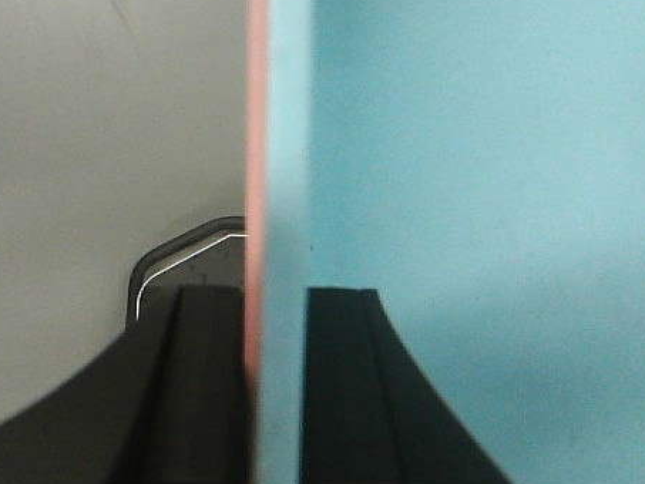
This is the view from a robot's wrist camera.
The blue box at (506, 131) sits 6.7 inches from the camera.
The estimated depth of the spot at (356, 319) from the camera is 4.1 inches.
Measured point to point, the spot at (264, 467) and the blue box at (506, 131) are 4.4 inches apart.
